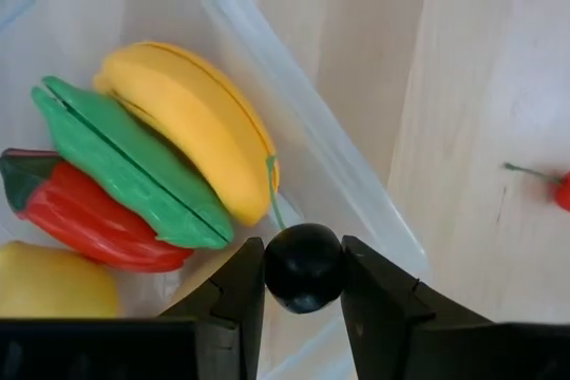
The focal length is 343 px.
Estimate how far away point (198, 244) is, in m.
0.148
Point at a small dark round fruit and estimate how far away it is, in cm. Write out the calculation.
Location: (303, 267)
Endpoints: (303, 224), (306, 313)
Apparent size = sqrt((306 - 303)^2 + (313 - 224)^2) = 89 px
Physical size: about 2.4 cm
Depth = focal length * physical size / apparent size = 343 * 2.4 / 89 = 9.2 cm
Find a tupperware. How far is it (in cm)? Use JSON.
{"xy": [355, 206], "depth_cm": 18.6}
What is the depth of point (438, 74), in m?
0.178
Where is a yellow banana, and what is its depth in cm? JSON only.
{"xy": [190, 121], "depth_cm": 13.2}
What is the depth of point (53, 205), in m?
0.131
